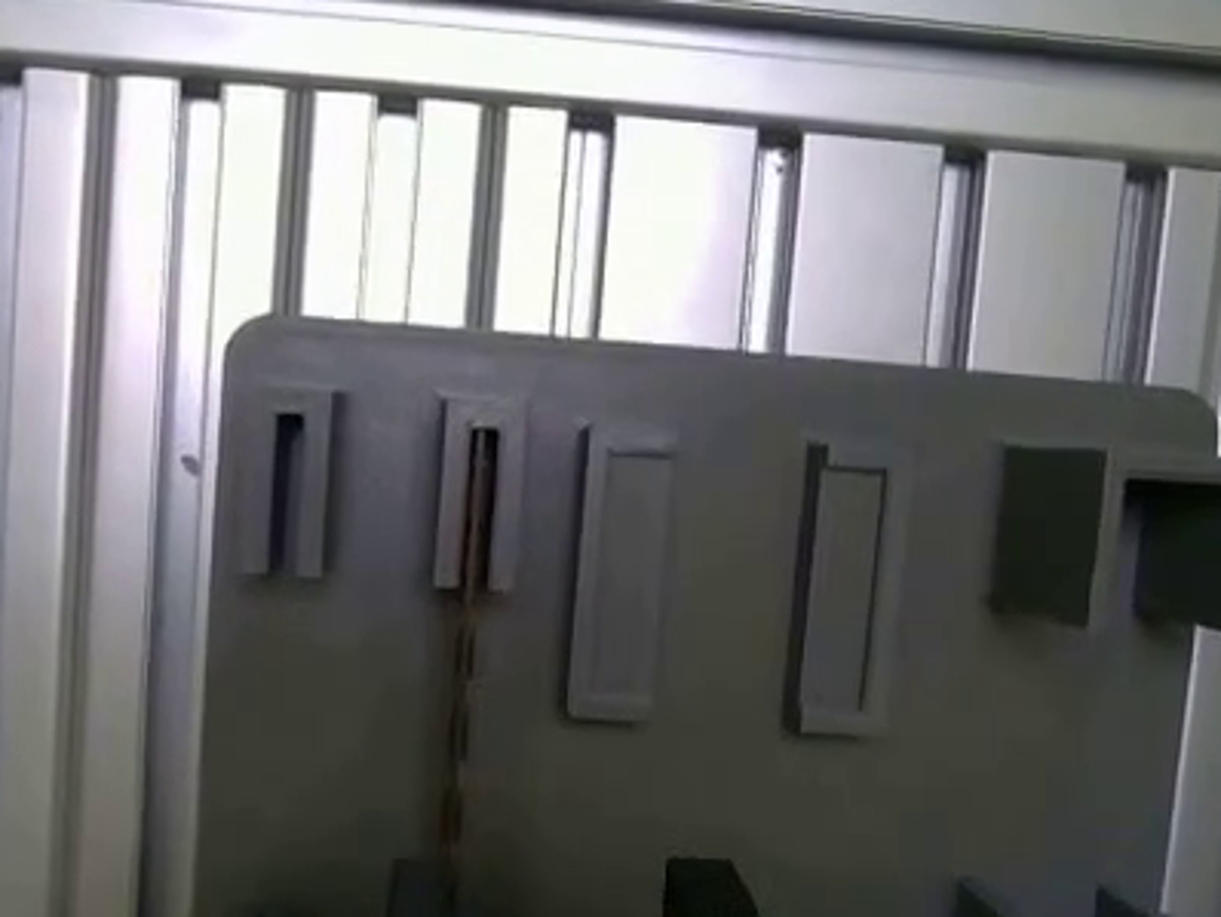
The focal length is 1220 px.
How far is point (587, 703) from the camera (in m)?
0.242
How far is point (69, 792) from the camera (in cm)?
25.4
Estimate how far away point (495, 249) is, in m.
0.249
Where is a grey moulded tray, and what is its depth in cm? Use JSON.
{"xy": [829, 624], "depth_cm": 24.4}
